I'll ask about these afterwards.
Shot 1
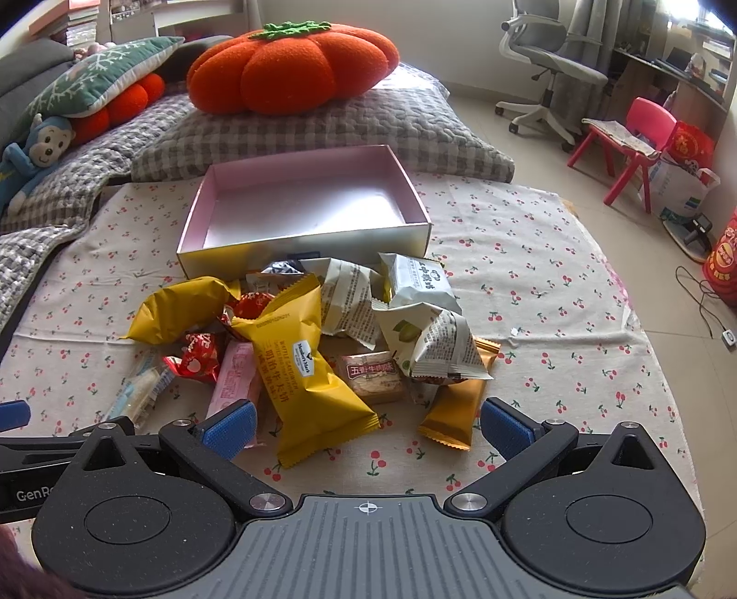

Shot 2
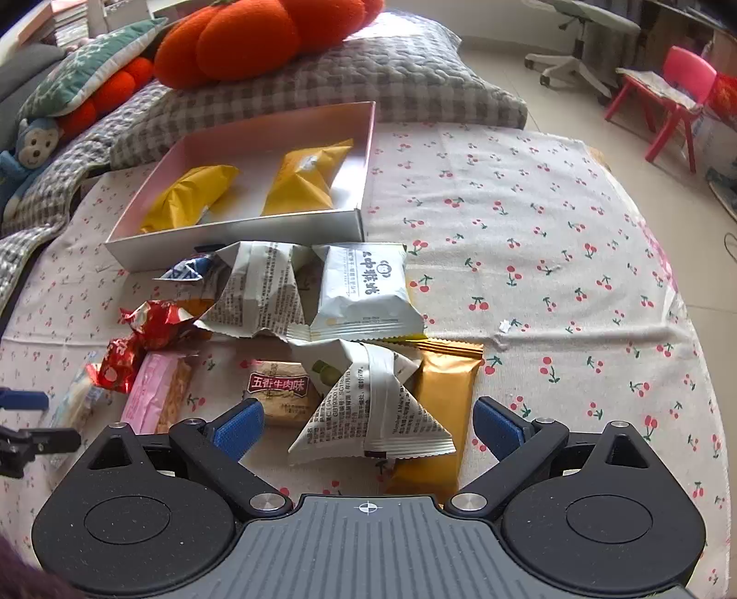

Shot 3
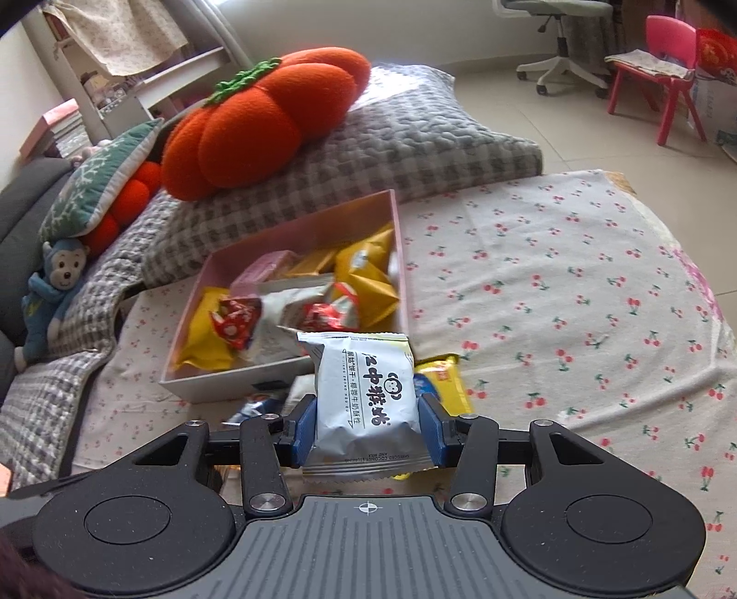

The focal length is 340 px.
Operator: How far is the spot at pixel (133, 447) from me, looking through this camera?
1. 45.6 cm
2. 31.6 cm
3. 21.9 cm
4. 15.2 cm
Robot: 2. 31.6 cm
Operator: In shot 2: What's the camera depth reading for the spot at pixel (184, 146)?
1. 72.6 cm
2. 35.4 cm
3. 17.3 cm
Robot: 2. 35.4 cm
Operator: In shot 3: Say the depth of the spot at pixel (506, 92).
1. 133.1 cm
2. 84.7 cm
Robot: 1. 133.1 cm
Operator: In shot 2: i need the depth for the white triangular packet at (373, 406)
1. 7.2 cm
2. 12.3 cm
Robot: 2. 12.3 cm
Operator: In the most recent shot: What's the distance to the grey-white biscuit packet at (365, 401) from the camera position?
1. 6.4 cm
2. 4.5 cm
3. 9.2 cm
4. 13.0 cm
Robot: 4. 13.0 cm
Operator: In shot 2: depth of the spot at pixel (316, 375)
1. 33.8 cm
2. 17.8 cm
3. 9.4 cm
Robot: 2. 17.8 cm
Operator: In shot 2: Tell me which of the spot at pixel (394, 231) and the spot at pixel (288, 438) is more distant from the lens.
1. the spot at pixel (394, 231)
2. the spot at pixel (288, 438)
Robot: 1. the spot at pixel (394, 231)
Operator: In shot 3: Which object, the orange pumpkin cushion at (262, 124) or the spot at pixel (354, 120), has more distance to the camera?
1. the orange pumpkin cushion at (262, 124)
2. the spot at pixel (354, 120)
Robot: 2. the spot at pixel (354, 120)
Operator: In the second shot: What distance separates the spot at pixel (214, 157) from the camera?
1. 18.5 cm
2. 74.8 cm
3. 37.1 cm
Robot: 3. 37.1 cm
